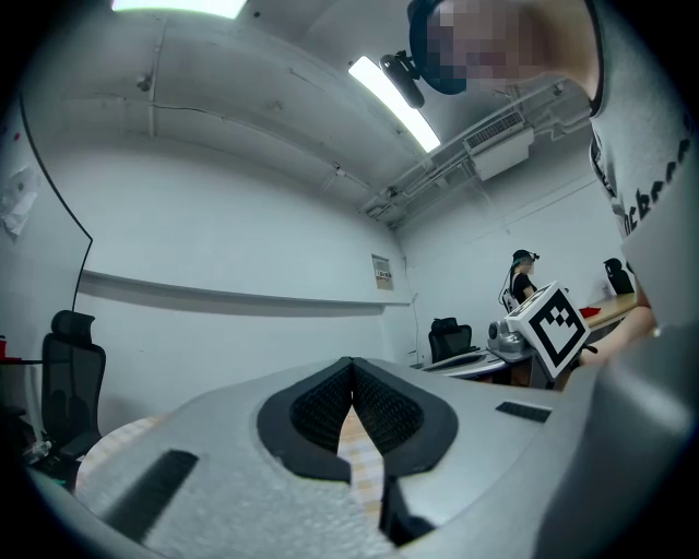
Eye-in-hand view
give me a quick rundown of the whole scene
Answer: It's a wide fisheye view of a white-walled room with bright ceiling lights, with a gripper's dark fingers in the foreground. A person wearing a cap is close to the camera on the right, and another person in dark clothes is further back near some desks. There are black office chairs around and a white cube with a black-and-white marker on the right.
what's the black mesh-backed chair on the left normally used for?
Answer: It's normally used for sitting at a desk while working.
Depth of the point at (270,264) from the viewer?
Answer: 1.36 m
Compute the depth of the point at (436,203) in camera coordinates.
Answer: 2.44 m
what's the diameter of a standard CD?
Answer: A standard CD is 120 mm in diameter.
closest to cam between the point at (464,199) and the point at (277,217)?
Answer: The point at (277,217)
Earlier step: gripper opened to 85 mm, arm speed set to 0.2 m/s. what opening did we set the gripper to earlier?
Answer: The gripper was opened to 85 mm.
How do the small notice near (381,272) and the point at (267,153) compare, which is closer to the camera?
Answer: The point at (267,153)
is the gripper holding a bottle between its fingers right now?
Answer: No, there's no bottle between the fingers.
